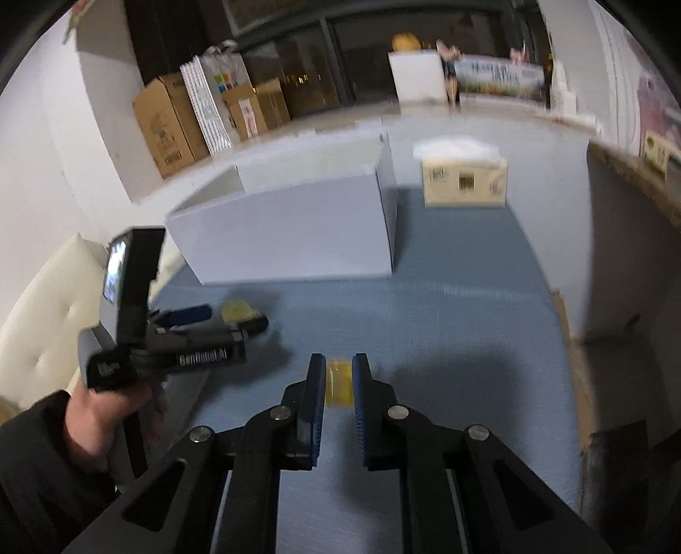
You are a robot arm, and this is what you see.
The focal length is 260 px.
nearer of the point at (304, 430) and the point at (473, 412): the point at (304, 430)
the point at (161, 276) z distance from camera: 80.6 cm
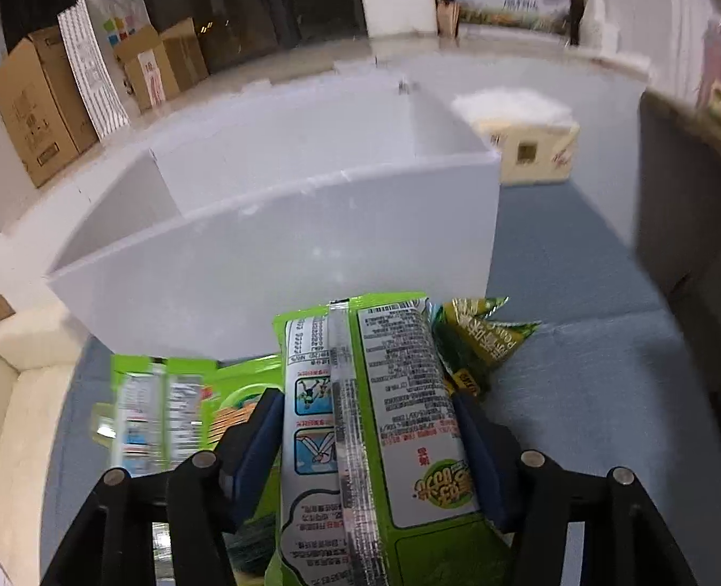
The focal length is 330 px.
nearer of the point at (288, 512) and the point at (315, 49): the point at (288, 512)
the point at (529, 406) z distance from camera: 16.8 cm
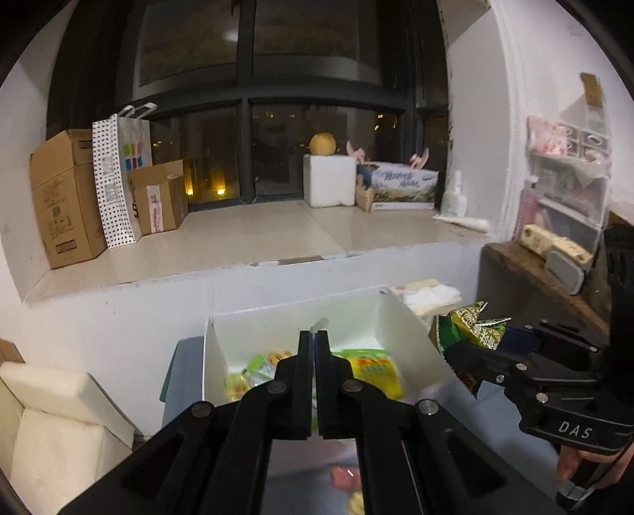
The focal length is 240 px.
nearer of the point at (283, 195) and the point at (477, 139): the point at (477, 139)
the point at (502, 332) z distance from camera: 13.1 cm
